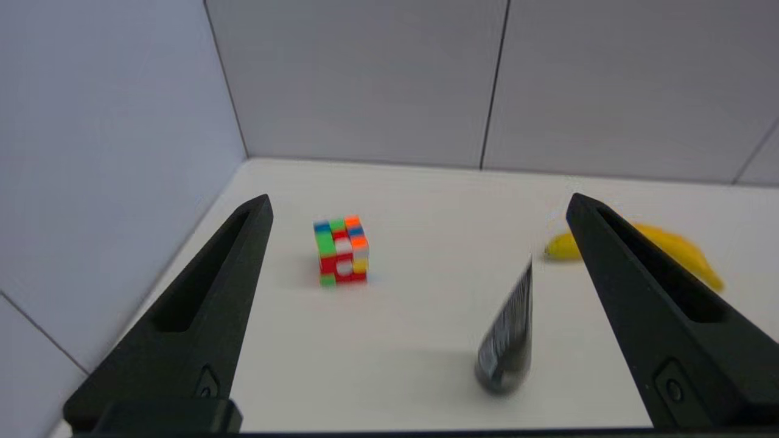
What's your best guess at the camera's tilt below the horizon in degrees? 41°
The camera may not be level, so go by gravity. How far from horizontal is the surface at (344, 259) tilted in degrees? 90°
